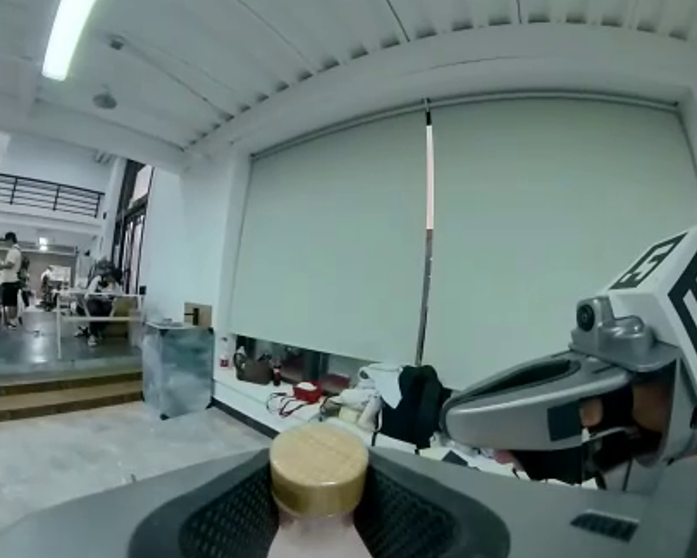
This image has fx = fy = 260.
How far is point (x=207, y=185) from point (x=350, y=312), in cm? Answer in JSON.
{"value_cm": 212}
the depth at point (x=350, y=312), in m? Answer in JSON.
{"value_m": 1.80}
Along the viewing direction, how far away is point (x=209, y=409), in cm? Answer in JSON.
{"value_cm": 200}
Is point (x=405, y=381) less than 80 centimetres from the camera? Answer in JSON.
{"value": false}
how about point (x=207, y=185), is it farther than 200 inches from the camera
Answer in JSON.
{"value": false}
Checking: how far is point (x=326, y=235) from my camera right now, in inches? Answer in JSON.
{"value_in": 77}
